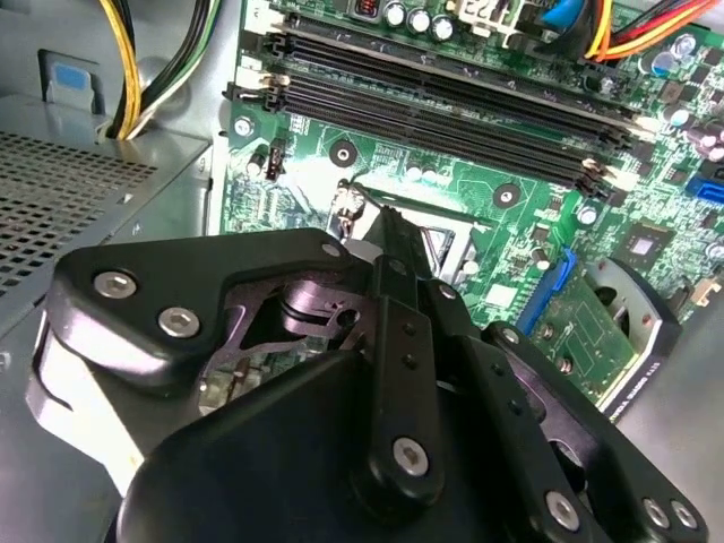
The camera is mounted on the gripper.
Camera-wise, pixel column 508, row 276 or pixel column 178, row 172, which is closer?
Pixel column 178, row 172.
Distance between pixel column 665, row 309 and pixel column 178, row 172 please
Measure in mm.
187 mm.
distance camera pixel column 477, row 217
Measure in mm.
206 mm.
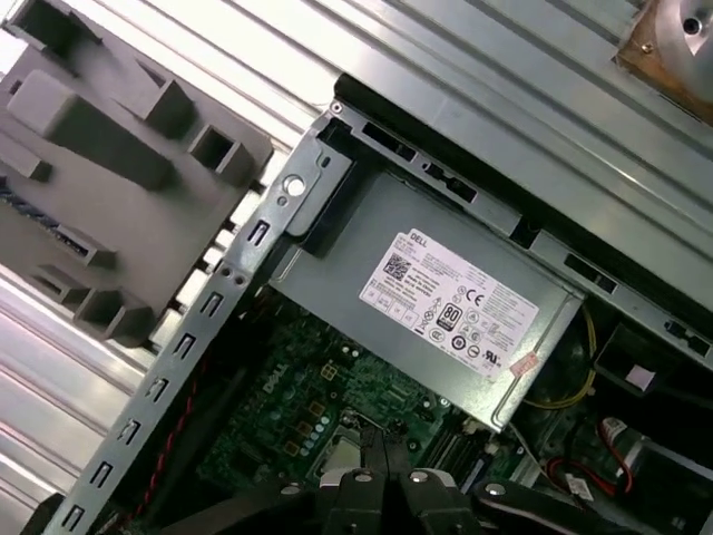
Camera-wise, pixel column 322, row 71 or pixel column 459, row 405, which is closer?
Pixel column 459, row 405.
Distance between pixel column 692, row 55 and pixel column 465, row 49 please
Measure in mm.
176 mm.
distance camera pixel column 625, row 166
Measure in mm.
379 mm.
